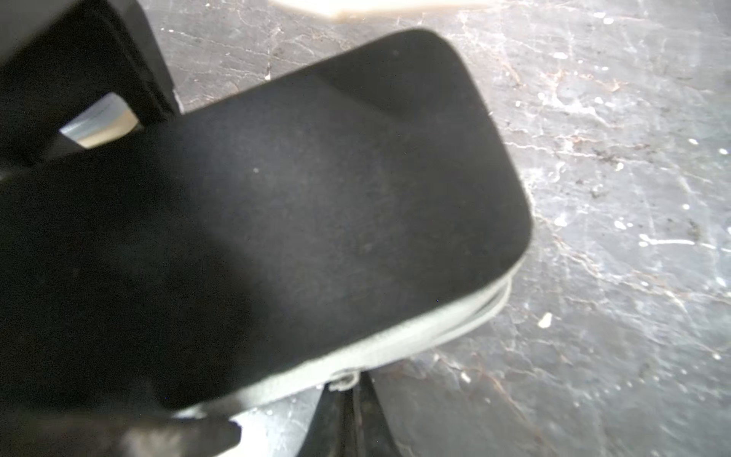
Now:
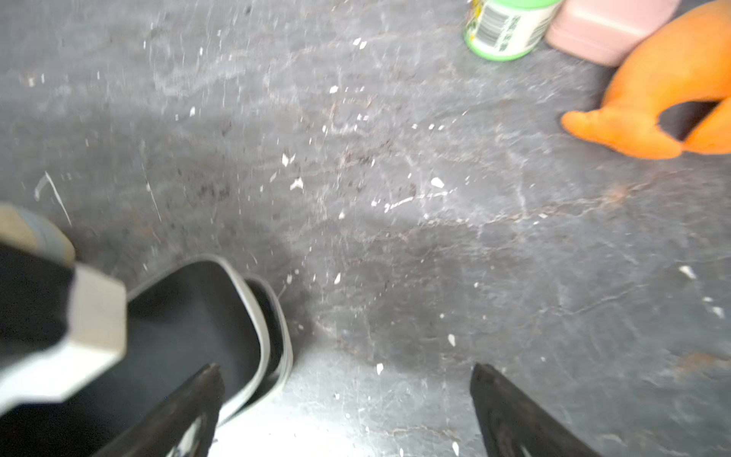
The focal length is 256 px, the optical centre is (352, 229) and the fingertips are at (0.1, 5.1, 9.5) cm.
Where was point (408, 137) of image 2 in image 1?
[683, 152]
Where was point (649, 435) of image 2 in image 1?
out of view
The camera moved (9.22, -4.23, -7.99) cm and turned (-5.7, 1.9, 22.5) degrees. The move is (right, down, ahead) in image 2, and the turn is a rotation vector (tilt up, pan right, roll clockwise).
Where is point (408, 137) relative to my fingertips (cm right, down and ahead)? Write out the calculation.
Match in image 1: (683, 152)
Lens distortion: small
Without the rotation = (683, 152) rotated by (5.7, -1.9, -22.5) degrees = (620, 4)
Disparity in x = 620 - 408 = 212 px
Pixels from centre = 620 - 352 = 268 px
Depth = (focal length * move right - pixels from centre * move ahead) / disparity = (256 * 9.22 - 268 * (-7.99)) / 212 = (2360.32 - (-2141.32)) / 212 = 4501.64 / 212 = 21.2 cm
Right of the camera ≈ 4.7 cm
Down from the camera ≈ -7.1 cm
Offset = (right, down, depth) - fingertips = (4.7, -7.1, 21.2) - (0.1, 5.1, 9.5) = (4.6, -12.2, 11.7) cm
Would closing now pinch that exact spot? no
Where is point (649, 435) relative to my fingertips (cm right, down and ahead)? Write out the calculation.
Match in image 1: out of view, so can't triangulate
Depth by eye ≈ 14.6 cm
Right of the camera ≈ 17.0 cm
Down from the camera ≈ 10.9 cm
Offset = (right, down, depth) - fingertips = (17.0, 10.9, 14.6) - (0.1, 5.1, 9.5) = (16.9, 5.8, 5.1) cm
Would closing now pinch that exact spot? no
